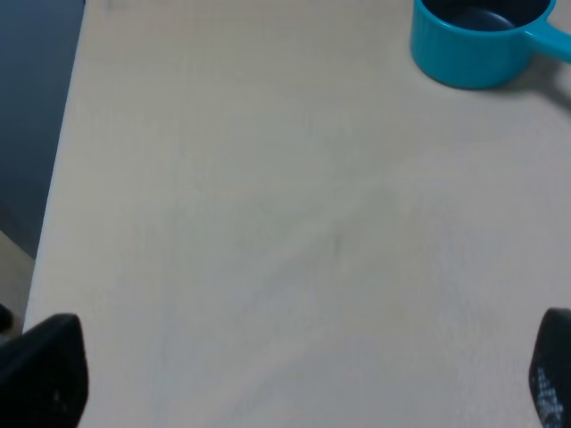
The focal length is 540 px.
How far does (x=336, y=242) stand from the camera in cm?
41.2

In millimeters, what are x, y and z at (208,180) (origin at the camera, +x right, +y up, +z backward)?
(-65, 26, -459)

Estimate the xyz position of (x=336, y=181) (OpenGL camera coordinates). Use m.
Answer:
(0.043, 0.024, -0.448)

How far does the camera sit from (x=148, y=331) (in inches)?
15.01

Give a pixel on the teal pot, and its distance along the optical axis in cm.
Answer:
(477, 40), 45.1 cm

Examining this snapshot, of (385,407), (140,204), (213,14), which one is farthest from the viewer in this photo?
(213,14)

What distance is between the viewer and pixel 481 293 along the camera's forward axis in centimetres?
37.5

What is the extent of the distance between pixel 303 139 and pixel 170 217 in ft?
0.441

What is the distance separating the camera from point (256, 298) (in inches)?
15.33

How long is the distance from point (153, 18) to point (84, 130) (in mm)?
174

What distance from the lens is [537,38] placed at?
0.433m

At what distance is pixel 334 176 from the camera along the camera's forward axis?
1.481 ft

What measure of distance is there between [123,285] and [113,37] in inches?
12.20

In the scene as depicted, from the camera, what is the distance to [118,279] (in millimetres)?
409

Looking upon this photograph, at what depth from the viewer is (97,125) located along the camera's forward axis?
0.508 m

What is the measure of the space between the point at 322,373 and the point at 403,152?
0.204 m

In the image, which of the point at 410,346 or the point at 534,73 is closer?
the point at 410,346

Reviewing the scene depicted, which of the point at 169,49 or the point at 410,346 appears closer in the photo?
the point at 410,346
